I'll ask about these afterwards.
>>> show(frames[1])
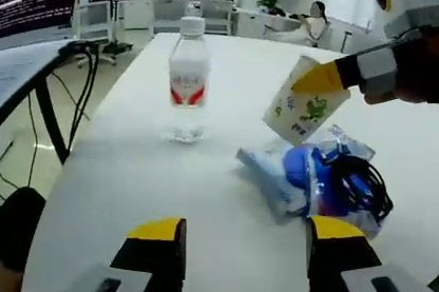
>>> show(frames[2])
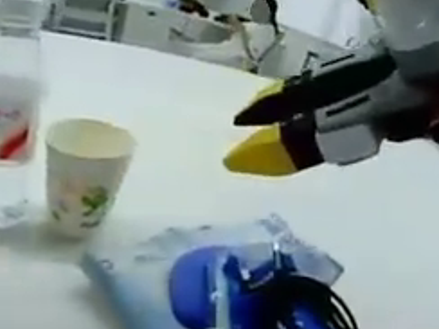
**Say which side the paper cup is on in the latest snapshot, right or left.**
left

